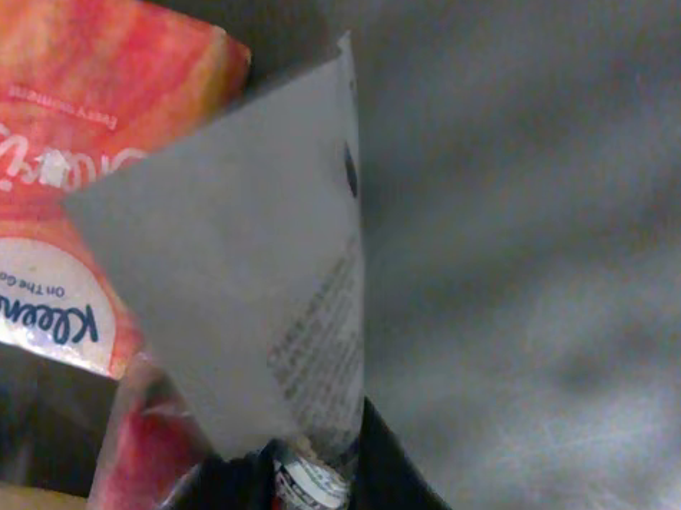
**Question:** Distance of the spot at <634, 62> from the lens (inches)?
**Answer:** Estimated at 3.8 inches.

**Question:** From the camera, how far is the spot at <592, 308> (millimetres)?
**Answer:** Around 109 millimetres.

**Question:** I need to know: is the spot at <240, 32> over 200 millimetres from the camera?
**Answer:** No

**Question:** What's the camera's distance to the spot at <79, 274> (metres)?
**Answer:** Estimated at 0.089 metres.

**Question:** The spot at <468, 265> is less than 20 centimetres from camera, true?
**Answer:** Yes

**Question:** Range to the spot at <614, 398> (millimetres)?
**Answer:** 113 millimetres or so.

